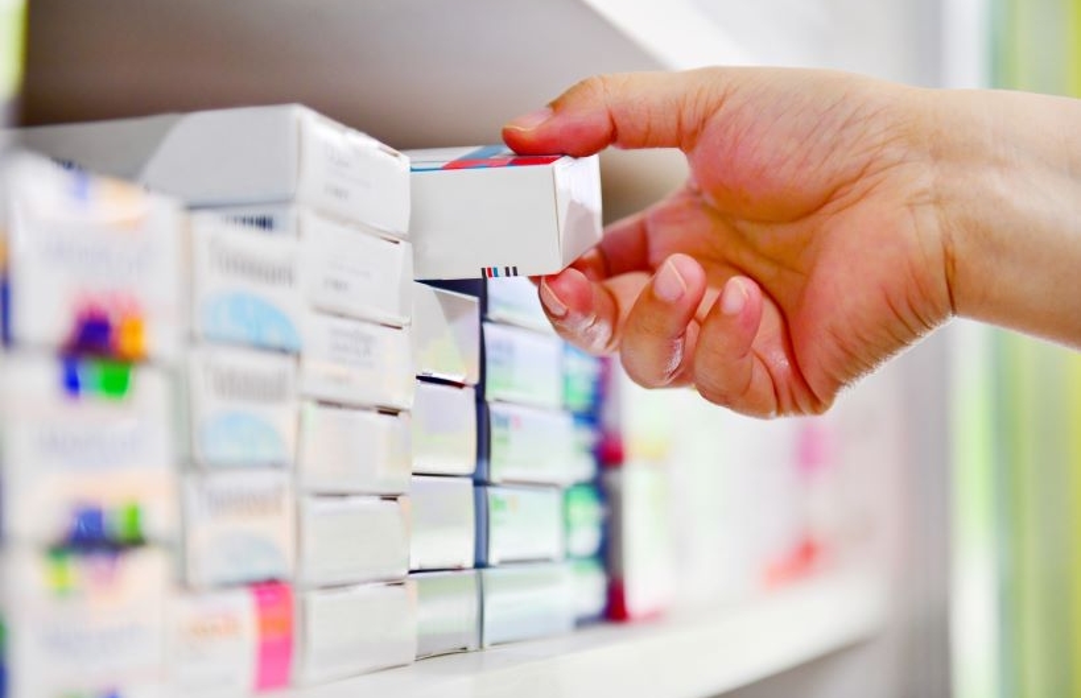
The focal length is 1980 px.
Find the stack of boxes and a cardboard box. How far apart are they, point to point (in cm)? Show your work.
Stack of boxes: at (287, 387), depth: about 53.7 cm
Cardboard box: at (243, 160), depth: about 55.0 cm
Gap across the image: about 6.4 cm
Depth gap = 55.0 - 53.7 = 1.3 cm
Total distance = sqrt(gap across the image^2 + depth gap^2) = sqrt(6.4^2 + 1.3^2) = 6.5 cm
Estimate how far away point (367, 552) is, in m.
0.577
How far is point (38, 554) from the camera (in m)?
0.466
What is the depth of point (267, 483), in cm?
52.9
